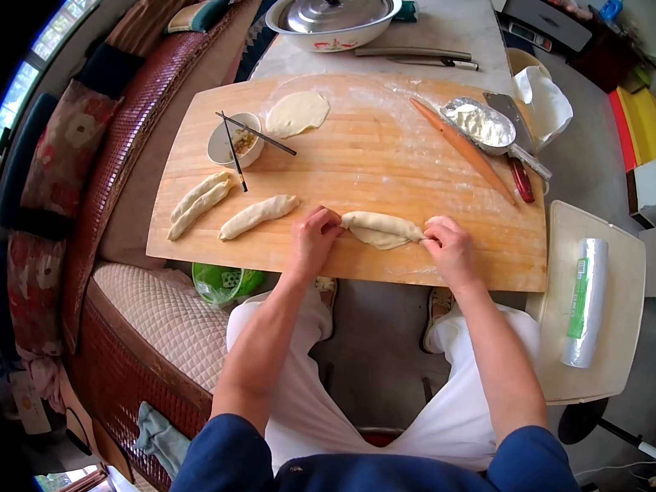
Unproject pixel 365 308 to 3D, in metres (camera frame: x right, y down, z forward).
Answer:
(0.135, 0.229, 0.920)

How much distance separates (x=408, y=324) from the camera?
2.809 ft

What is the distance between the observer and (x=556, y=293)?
409 mm

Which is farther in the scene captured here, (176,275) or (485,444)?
(176,275)

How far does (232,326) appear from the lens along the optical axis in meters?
0.428

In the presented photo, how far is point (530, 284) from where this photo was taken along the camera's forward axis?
15.62 inches

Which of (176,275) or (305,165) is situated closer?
(305,165)

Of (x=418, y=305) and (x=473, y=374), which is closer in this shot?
(x=473, y=374)

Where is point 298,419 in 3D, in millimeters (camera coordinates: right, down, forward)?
(-58, 274, 348)

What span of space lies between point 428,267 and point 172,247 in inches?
22.49

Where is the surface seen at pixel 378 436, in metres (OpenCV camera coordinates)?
(0.091, 0.397, 0.429)

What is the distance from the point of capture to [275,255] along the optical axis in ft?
1.649

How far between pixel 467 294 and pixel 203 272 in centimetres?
77.4

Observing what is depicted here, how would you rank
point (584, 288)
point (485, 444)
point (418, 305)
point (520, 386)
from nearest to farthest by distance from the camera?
point (520, 386) < point (485, 444) < point (584, 288) < point (418, 305)

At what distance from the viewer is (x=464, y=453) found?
290 mm

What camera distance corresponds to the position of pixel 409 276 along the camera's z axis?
1.444 feet

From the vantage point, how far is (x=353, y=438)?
36.5 cm

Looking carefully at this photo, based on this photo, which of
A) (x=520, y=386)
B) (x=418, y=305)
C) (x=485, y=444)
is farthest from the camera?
(x=418, y=305)

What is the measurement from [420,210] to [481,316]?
224 millimetres

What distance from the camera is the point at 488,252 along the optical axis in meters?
0.425

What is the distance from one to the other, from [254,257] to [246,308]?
11.0 centimetres

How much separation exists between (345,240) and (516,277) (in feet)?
1.125

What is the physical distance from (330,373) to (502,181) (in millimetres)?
788
